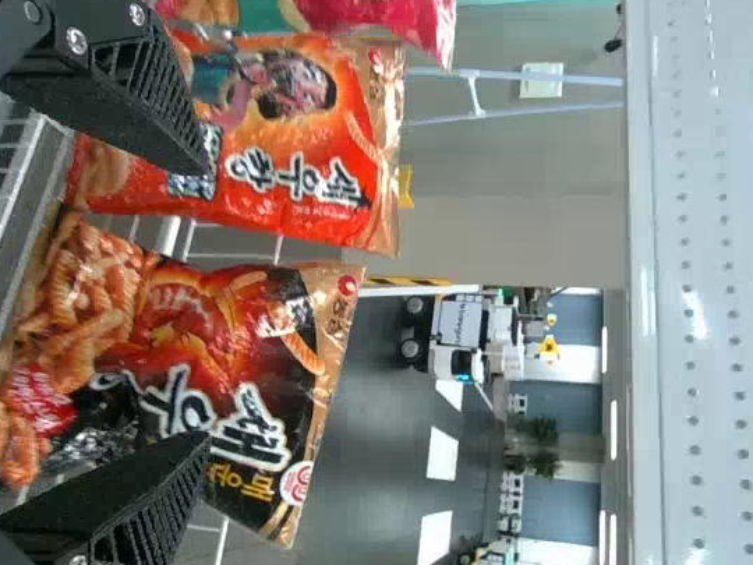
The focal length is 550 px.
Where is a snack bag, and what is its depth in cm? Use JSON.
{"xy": [297, 109], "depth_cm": 36.8}
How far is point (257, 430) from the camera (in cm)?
30.5
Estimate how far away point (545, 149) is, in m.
1.505
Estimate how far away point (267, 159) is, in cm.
36.7
